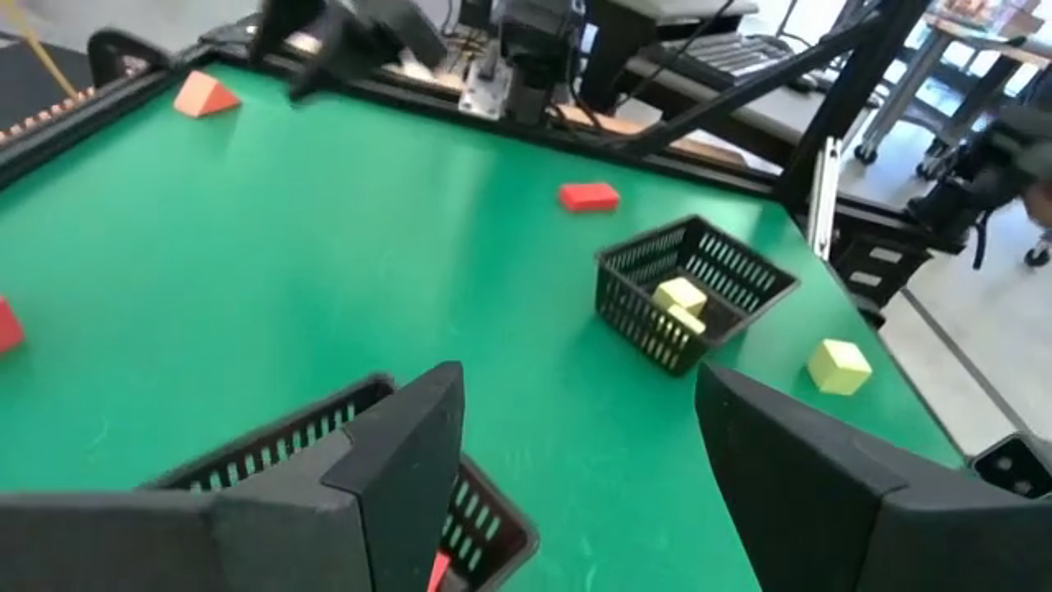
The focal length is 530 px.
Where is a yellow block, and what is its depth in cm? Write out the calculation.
Pixel: (678, 293)
Opposite edges: (659, 286), (702, 306)
Apparent size = √((702 − 659)² + (306 − 286)²) = 47 px
True size ≈ 3.7 cm
Distance = focal length × true size / apparent size = 530 × 3.7 / 47 = 41.7 cm
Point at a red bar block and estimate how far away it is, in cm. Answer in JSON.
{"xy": [585, 196], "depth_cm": 55.5}
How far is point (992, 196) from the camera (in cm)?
67.8
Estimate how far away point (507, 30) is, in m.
0.59
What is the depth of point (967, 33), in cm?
336.9
